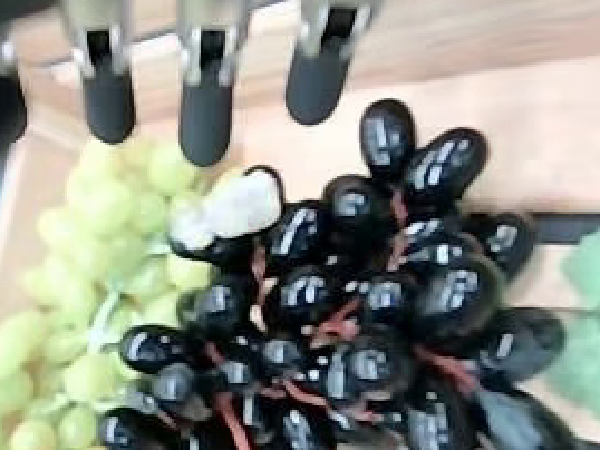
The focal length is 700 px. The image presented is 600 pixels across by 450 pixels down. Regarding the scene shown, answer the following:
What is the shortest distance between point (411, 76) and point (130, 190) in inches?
4.55

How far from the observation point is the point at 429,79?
0.281 meters

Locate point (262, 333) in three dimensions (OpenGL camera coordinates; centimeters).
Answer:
(-1.2, -3.5, -23.3)

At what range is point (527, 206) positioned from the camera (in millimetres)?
250

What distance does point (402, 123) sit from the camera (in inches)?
9.47

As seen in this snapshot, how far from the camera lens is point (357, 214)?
228 millimetres

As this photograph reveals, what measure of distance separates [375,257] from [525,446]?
0.067 m

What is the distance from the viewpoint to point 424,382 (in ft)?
0.677

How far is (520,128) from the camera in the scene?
0.260m

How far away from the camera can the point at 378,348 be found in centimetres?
20.3

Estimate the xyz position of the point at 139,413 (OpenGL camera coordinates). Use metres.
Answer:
(-0.055, -0.067, -0.240)

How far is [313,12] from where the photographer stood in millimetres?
151

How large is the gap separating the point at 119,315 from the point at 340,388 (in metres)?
0.118

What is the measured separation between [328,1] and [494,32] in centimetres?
12.0

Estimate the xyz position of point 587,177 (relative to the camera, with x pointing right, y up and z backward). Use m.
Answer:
(0.081, 0.013, -0.242)

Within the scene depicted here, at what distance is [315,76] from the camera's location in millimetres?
168

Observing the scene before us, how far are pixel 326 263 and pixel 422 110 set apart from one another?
0.081m

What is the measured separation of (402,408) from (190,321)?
7.3 cm

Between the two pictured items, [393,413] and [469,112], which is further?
[469,112]
